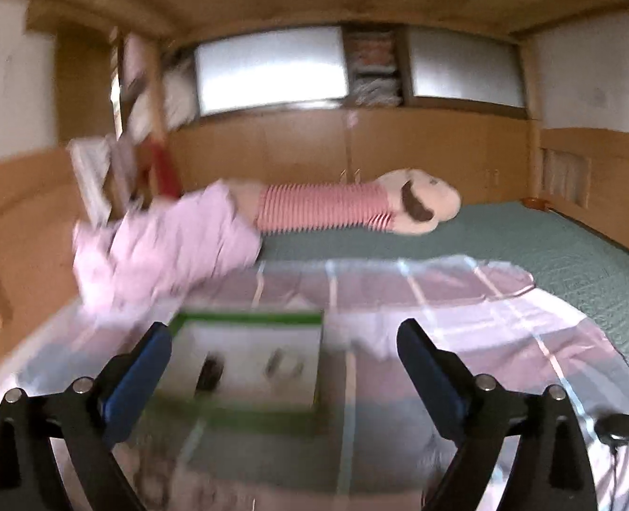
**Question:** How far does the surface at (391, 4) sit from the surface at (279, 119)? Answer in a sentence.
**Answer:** I get 0.758 metres.

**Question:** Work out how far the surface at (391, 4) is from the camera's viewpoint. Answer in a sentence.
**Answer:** The surface at (391, 4) sits about 0.872 metres away.

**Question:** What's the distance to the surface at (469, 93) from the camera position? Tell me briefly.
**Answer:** 1.150 metres or so.

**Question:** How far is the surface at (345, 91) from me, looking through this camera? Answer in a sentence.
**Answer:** Its depth is about 1.196 metres.

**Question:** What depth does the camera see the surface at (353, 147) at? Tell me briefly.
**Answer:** 1.229 metres, roughly.

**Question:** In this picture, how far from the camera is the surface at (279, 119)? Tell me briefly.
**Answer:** About 1.179 metres.

